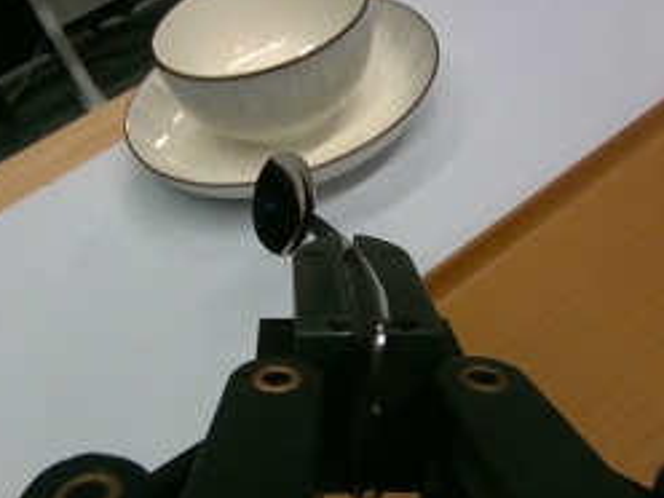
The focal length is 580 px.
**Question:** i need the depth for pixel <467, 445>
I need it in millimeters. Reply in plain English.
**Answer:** The range from the camera to pixel <467, 445> is 66 millimeters.

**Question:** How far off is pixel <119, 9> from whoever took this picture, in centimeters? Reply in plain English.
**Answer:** From where the picture was taken, pixel <119, 9> is about 203.3 centimeters away.

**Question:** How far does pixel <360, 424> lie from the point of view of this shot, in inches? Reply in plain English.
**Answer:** The z-distance from the camera to pixel <360, 424> is 3.3 inches.

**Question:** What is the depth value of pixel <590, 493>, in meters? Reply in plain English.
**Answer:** Relative to the camera, pixel <590, 493> sits at a depth of 0.057 meters.

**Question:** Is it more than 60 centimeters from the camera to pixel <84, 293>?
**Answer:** no

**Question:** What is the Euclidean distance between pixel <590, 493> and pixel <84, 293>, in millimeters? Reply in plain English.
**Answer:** A string stretched from pixel <590, 493> to pixel <84, 293> would measure 281 millimeters.

